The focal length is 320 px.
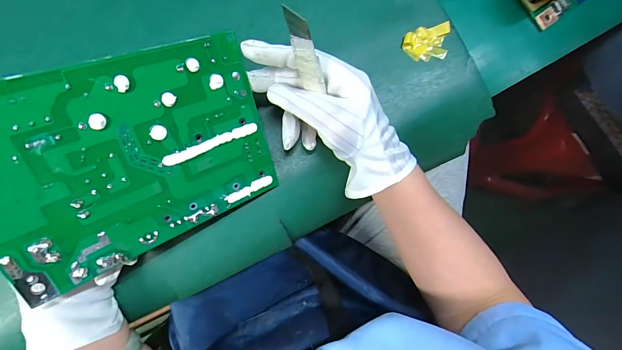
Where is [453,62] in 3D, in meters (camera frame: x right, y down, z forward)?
(0.151, -0.119, 0.336)

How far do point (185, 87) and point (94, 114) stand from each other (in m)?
0.063

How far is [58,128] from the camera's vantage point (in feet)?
0.660

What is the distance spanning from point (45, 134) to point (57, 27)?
18.7cm

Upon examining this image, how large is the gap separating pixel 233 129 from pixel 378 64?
17.0cm

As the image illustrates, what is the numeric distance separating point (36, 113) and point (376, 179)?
0.244 meters

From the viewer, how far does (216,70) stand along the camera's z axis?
0.251m

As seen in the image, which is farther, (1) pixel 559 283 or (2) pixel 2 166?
(1) pixel 559 283

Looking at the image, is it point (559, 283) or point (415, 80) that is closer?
point (415, 80)

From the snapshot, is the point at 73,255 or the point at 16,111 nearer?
the point at 16,111

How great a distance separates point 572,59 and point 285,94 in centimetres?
64.2

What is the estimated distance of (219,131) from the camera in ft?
0.863

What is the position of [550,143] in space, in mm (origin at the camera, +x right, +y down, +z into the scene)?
(519, -69, 691)

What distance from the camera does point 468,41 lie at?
13.37 inches

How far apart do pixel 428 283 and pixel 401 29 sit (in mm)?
266

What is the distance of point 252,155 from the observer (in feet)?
0.936

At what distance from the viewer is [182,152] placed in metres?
0.249

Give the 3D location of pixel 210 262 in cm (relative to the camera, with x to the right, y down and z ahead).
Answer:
(-10.0, 8.7, 31.6)

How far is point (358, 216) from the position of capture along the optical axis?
0.501 m

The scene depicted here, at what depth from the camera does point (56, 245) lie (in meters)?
0.212

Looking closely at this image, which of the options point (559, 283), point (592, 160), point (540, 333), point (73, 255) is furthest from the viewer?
point (559, 283)

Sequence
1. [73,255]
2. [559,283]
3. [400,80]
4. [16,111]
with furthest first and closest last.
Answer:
[559,283], [400,80], [73,255], [16,111]

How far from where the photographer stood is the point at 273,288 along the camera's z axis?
435 mm
